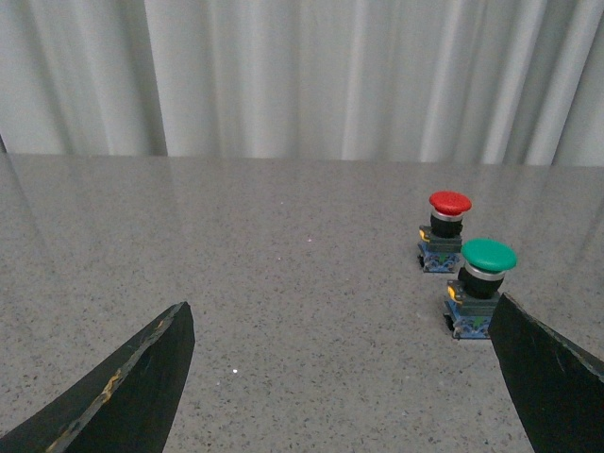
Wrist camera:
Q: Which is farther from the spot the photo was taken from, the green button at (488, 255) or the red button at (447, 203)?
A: the red button
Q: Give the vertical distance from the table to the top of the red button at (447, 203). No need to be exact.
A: ~3 inches
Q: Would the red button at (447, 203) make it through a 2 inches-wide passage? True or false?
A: true
